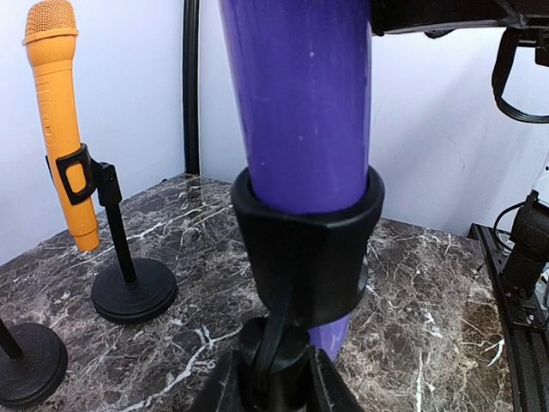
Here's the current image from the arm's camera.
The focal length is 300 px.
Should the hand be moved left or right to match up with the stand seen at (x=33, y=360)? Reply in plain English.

My answer: left.

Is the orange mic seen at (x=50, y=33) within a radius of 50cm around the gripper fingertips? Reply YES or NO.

YES

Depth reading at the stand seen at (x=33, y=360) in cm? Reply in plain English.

Roughly 20.1cm from the viewpoint.

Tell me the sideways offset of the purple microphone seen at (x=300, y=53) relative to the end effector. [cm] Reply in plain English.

Looks like 0.4cm right.

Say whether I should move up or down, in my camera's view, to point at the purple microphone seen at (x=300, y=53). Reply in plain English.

Shift up, then it points at the purple microphone seen at (x=300, y=53).

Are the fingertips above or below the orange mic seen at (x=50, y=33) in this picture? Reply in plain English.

The fingertips appear below the orange mic seen at (x=50, y=33) in the picture.

